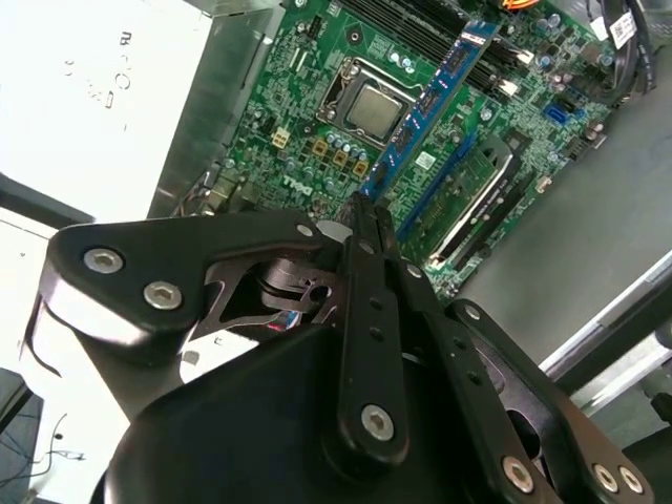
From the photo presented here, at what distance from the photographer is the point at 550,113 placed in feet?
1.006

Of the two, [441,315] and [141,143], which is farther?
[141,143]

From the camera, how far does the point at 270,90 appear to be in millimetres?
312

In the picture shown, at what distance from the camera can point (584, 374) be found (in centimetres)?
23.2

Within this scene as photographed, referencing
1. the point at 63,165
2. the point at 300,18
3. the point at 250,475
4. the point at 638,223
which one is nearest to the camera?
the point at 250,475

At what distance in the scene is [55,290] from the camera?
70mm

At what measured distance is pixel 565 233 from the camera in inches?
11.80

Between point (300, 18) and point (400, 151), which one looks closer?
point (400, 151)

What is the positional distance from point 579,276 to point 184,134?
248 millimetres

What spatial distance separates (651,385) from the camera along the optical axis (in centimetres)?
145.2

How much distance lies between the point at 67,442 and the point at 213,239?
220.1cm

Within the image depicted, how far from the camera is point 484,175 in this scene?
272mm

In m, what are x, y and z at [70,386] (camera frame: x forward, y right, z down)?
(0.079, -0.050, 0.026)

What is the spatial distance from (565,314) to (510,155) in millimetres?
104

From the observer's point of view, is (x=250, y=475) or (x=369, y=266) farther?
(x=369, y=266)

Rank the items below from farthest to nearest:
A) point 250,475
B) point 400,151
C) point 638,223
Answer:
point 638,223, point 400,151, point 250,475

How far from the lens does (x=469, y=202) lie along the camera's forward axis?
0.902 ft

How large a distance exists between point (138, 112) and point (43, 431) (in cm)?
215.9

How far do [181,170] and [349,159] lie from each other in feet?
0.465

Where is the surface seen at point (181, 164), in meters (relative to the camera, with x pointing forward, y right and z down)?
(0.232, -0.086, -0.047)

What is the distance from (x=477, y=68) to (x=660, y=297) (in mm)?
187

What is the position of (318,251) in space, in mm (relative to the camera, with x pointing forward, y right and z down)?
(122, -5, 1)

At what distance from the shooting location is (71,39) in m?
0.167
